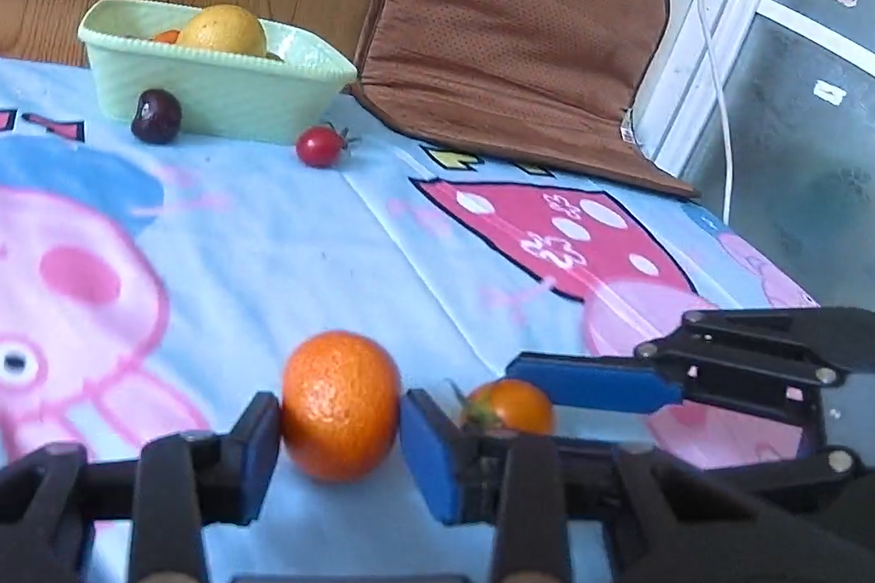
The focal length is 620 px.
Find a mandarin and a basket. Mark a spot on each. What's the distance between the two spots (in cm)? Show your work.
Mandarin: at (341, 416), depth: about 14.5 cm
Basket: at (211, 92), depth: about 33.4 cm
Offset in the image plane: about 15.4 cm
Depth offset = 33.4 - 14.5 = 18.9 cm
Distance = sqrt(offset in the image plane^2 + depth offset^2) = sqrt(15.4^2 + 18.9^2) = 24.4 cm
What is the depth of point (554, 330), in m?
0.276
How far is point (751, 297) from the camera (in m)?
0.398
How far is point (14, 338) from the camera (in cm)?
17.7
